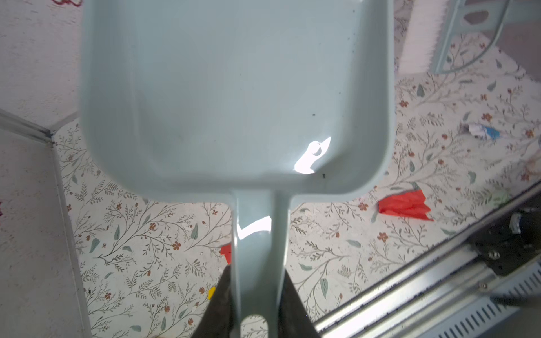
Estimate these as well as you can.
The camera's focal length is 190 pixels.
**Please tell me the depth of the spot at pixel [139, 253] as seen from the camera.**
43.8 cm

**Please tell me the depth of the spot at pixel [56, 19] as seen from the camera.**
41.3 cm

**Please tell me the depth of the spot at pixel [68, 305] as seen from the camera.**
43.9 cm

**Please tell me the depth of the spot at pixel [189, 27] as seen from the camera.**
8.5 cm

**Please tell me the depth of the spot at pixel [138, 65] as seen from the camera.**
8.5 cm

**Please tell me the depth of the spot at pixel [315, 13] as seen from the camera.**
9.1 cm

